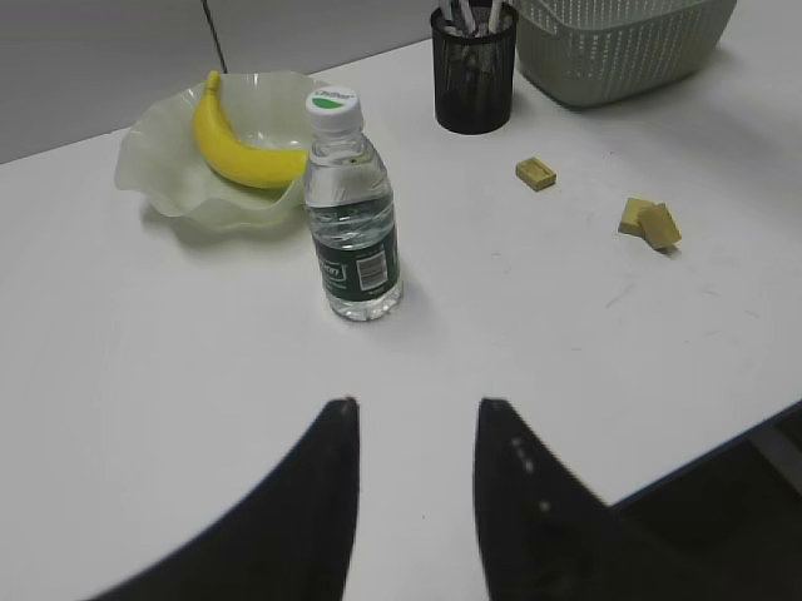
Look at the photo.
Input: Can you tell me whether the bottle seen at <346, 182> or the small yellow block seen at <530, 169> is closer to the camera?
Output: the bottle
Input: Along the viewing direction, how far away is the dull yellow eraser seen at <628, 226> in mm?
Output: 495 mm
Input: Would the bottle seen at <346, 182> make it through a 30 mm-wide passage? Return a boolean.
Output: false
